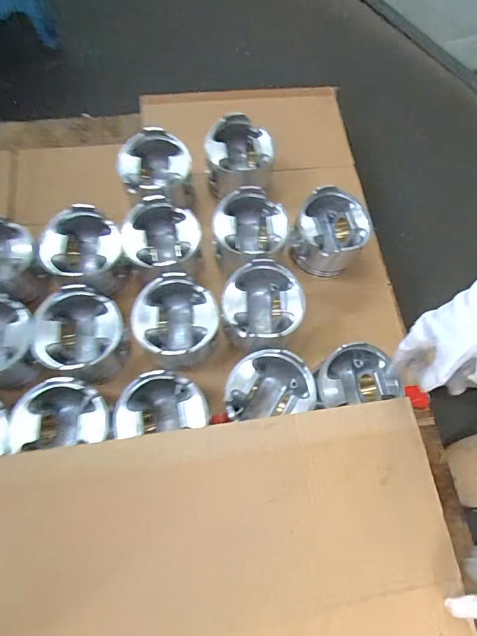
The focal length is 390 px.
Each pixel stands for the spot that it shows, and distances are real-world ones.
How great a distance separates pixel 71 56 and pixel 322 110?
61.3cm

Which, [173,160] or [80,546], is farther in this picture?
[173,160]

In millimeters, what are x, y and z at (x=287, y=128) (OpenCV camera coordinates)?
(113, -440, 912)

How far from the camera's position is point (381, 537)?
1.433 ft

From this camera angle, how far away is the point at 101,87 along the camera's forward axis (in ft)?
3.395

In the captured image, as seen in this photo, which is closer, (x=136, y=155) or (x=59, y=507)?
(x=59, y=507)

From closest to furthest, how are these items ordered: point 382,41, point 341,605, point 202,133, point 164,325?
1. point 341,605
2. point 164,325
3. point 202,133
4. point 382,41

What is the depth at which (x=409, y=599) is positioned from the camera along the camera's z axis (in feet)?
1.375

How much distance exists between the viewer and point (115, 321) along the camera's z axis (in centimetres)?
52.1

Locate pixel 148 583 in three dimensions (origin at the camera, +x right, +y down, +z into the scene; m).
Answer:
(-0.096, 0.286, 0.422)

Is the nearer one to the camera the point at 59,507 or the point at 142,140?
the point at 59,507

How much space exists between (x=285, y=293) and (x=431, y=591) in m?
0.377

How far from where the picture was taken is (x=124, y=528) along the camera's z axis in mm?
433

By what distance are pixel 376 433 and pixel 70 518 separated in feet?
1.177

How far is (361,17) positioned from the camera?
1205 mm

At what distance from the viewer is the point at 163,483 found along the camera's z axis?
439 millimetres

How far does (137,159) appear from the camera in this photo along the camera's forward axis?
60.0 centimetres

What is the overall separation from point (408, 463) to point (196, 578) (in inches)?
10.65

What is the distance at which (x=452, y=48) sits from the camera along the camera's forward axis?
1.071m

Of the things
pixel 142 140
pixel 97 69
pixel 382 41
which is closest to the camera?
pixel 142 140

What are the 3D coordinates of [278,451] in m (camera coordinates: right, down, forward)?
(0.046, 0.153, 0.452)

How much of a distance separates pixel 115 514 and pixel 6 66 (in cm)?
103.1

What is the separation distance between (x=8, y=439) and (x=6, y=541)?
0.106 meters
